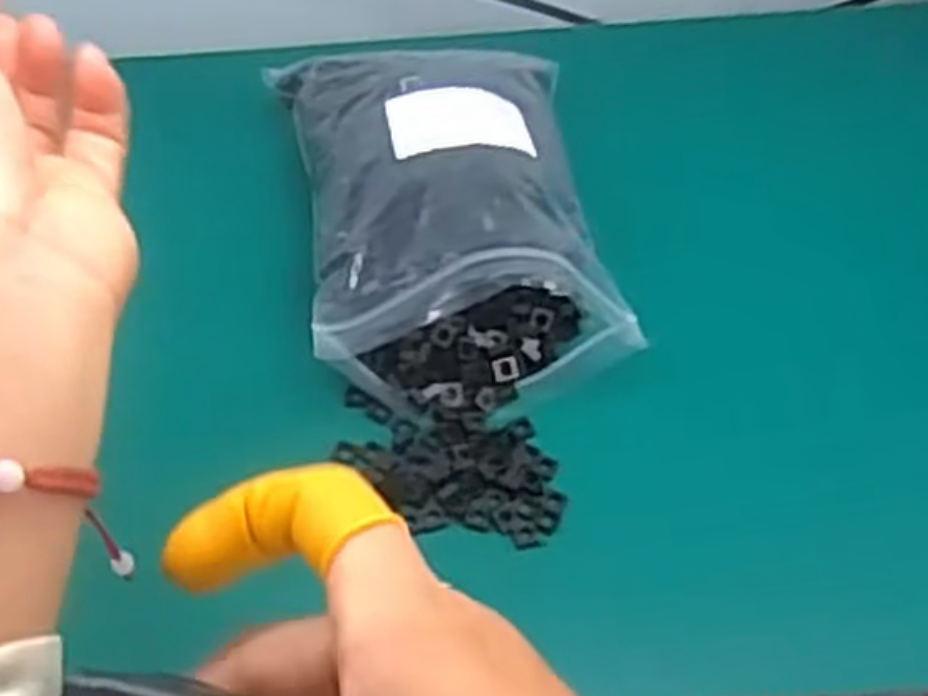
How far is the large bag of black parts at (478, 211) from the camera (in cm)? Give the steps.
Endpoints: (420, 51), (483, 405)
Actual span ~ 15.0 cm
Span in pixels = sqrt((483 - 420)**2 + (405 - 51)**2) = 360 px
Focal length ~ 1210 px
Depth = focal length * actual span / span in pixels = 1210 * 15.0 / 360 = 50.4 cm
